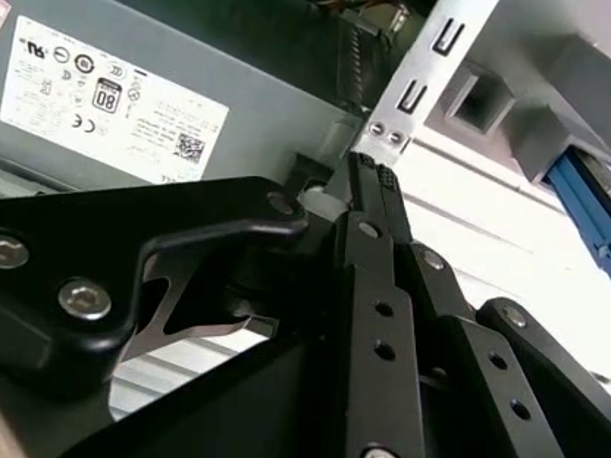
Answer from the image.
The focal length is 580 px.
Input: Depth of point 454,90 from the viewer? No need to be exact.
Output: Around 0.33 m
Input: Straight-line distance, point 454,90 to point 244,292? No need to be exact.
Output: Around 0.25 m
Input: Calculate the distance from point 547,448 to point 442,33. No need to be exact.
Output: Around 0.14 m
